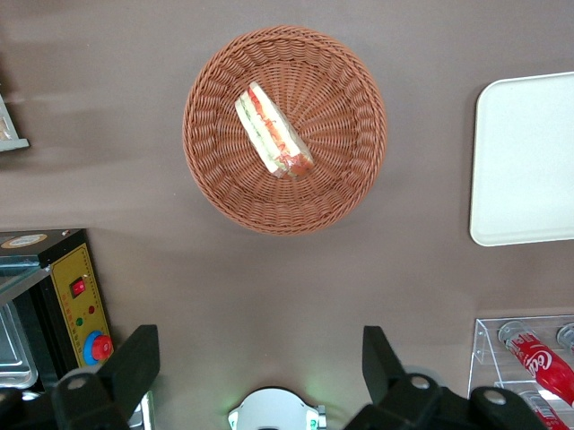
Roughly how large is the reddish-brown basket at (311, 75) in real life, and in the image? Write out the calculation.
Actual span ~ 28.8 cm
Opposite edges: (212, 57), (357, 202)
Span in the image = sqrt((357 - 212)**2 + (202 - 57)**2) = 205 px
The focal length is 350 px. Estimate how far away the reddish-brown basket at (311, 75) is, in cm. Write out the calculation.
Distance from the camera = focal length * actual span / span in the image = 350 * 28.8 / 205 = 49.2 cm
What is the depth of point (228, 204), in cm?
54.1
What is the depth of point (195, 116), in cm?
49.9
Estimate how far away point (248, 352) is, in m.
0.684
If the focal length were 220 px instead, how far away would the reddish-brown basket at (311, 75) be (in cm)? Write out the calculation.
Distance from the camera = focal length * actual span / span in the image = 220 * 28.8 / 205 = 30.9 cm
